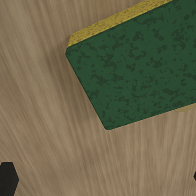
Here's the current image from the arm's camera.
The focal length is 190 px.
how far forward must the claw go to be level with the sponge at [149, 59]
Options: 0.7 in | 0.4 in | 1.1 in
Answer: 1.1 in
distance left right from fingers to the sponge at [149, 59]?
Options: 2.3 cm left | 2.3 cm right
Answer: 2.3 cm right
